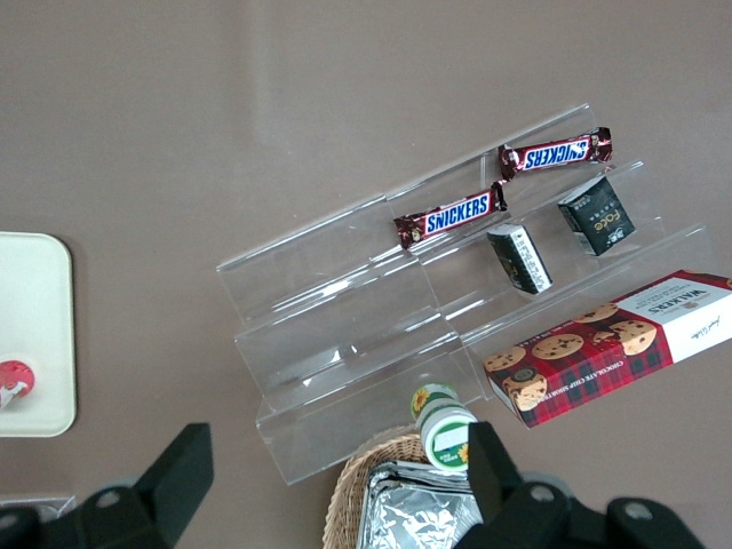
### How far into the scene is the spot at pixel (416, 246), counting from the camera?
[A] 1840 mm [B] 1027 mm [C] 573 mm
C

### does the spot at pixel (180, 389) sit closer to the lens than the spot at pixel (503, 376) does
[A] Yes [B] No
B

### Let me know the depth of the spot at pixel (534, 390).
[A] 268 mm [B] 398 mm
B

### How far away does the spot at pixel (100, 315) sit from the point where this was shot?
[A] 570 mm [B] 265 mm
A

